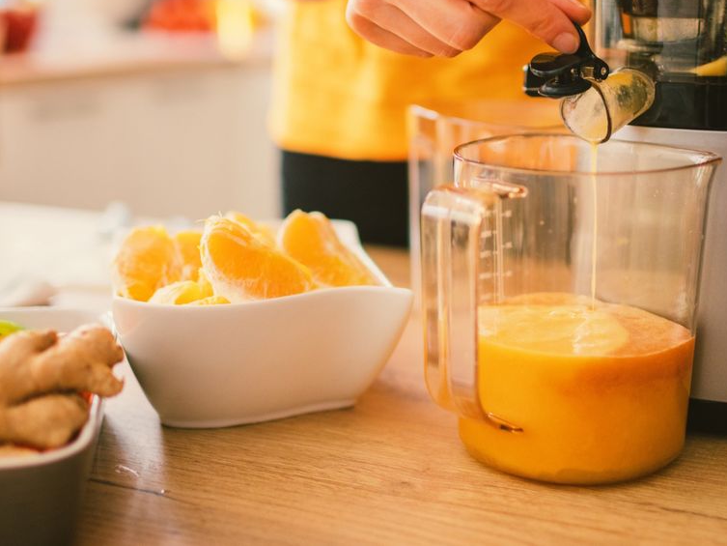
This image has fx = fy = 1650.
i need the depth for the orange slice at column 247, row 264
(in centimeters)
77.4 cm.
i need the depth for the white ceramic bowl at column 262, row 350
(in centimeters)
78.6 cm.
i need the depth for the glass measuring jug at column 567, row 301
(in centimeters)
78.3 cm.
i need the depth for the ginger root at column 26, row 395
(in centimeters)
67.4 cm.
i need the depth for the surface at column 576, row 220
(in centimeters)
78.4 cm.
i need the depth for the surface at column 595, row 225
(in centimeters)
76.0 cm.
